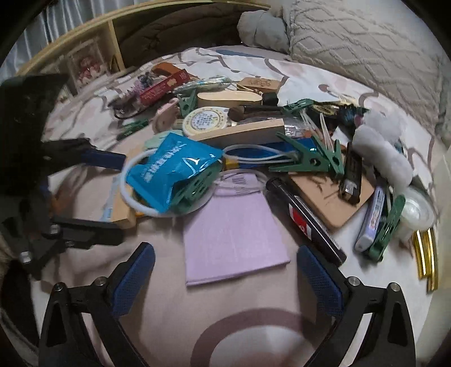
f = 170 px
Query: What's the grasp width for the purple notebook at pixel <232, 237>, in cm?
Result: 6.4 centimetres
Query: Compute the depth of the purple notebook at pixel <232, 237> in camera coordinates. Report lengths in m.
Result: 0.112 metres
